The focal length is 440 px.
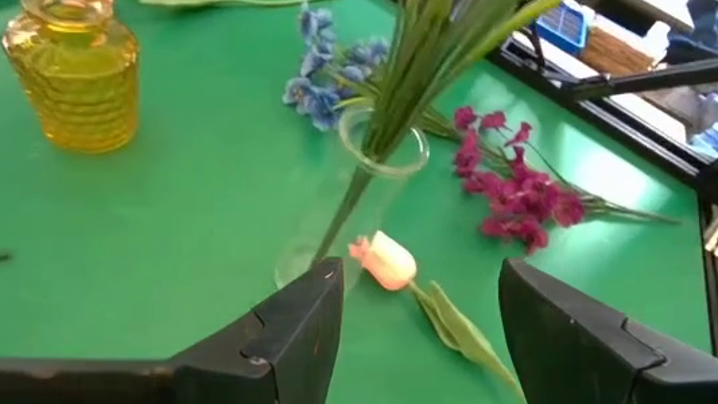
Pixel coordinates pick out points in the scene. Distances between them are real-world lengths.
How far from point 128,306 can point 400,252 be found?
0.184m

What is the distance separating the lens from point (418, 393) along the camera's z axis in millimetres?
298

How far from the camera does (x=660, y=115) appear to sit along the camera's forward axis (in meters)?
0.707

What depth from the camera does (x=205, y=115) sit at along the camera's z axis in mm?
380

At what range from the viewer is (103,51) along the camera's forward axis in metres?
0.277

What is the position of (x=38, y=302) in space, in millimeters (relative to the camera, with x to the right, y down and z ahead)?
(-188, 59, 257)

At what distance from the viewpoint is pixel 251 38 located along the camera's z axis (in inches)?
18.30

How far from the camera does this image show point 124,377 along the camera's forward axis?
0.035 metres

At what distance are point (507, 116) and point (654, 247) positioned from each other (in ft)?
0.738

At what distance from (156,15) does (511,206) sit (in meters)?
0.387

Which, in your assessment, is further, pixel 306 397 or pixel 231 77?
pixel 231 77

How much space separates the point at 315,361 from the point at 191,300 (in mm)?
230

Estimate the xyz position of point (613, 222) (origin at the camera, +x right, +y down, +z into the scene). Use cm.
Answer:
(28.8, 2.4, 48.3)

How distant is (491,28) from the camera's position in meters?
0.179

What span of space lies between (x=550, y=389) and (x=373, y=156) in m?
0.157

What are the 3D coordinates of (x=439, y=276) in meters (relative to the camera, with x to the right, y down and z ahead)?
(0.067, 0.062, 0.360)

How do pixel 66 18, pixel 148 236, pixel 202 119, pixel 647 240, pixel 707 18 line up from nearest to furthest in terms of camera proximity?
pixel 66 18 < pixel 148 236 < pixel 202 119 < pixel 647 240 < pixel 707 18

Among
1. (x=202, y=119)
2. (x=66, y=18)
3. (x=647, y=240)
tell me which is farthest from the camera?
(x=647, y=240)

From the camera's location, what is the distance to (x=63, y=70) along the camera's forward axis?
0.266m

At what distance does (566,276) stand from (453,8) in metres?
0.316

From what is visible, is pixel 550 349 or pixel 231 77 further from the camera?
pixel 231 77

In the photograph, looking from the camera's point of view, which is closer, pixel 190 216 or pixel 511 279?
pixel 511 279

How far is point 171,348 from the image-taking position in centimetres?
26.6
